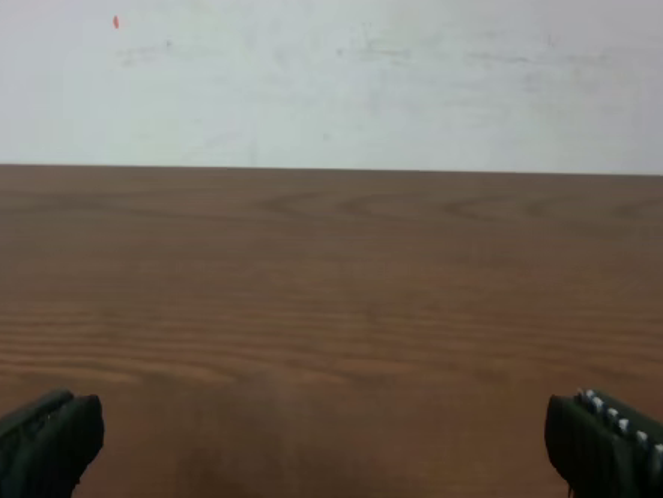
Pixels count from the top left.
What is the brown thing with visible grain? A wooden surface
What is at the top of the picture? A pale, scuffed wall or surface
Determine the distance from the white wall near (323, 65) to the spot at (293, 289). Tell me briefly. roughly 11 in
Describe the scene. A brown surface with wood grain fills most of the view, with a pale, slightly marked surface above it. Two dark gripper fingers show in the bottom corners. There are no objects between the fingers.
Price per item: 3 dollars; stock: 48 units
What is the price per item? 3 dollars
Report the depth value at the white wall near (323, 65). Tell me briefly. The camera is 22 in from the white wall near (323, 65).
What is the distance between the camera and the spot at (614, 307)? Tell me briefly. That's 16 in.
